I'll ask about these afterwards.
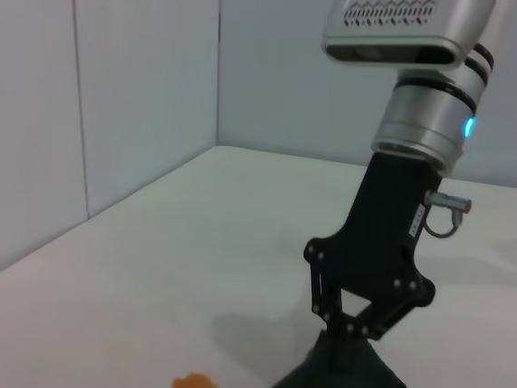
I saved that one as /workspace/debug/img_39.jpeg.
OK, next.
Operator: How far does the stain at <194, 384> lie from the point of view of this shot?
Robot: 0.408m
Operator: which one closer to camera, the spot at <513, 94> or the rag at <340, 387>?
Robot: the rag at <340, 387>
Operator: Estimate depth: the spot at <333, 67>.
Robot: 0.891m
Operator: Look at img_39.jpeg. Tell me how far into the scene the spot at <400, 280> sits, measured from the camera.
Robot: 0.337m
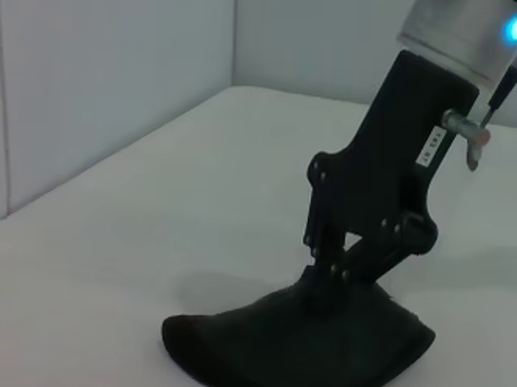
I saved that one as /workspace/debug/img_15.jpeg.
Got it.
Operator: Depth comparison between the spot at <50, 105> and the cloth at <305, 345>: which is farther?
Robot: the spot at <50, 105>
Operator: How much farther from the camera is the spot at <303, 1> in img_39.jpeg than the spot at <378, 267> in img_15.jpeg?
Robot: 0.354m
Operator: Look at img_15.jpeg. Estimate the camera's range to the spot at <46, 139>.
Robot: 0.693m
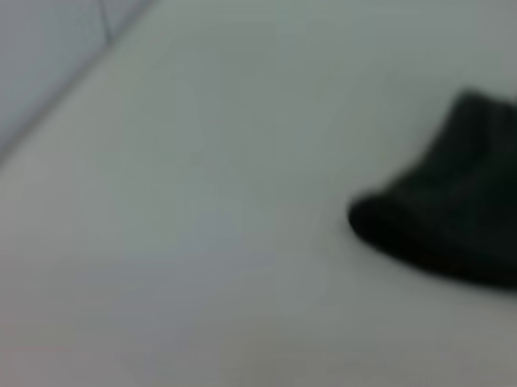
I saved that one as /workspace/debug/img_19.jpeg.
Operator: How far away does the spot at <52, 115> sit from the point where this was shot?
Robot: 0.496m
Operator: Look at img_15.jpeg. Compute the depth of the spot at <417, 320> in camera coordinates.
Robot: 0.537m
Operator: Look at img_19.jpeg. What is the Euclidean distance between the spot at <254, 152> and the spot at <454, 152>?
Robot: 0.097m
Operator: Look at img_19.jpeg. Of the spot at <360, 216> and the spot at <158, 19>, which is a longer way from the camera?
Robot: the spot at <158, 19>
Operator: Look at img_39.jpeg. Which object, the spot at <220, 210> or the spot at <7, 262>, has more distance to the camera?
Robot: the spot at <220, 210>
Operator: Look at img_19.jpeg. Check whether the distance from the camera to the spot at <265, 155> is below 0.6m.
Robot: yes
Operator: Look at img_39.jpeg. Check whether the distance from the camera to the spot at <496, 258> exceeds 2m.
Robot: no
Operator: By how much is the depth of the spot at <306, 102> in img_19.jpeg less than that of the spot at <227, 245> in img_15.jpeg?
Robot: 0.150m
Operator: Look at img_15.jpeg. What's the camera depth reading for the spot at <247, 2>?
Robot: 0.961m
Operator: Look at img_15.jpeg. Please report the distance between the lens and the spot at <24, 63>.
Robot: 0.650m
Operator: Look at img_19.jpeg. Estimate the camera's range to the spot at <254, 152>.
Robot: 0.466m
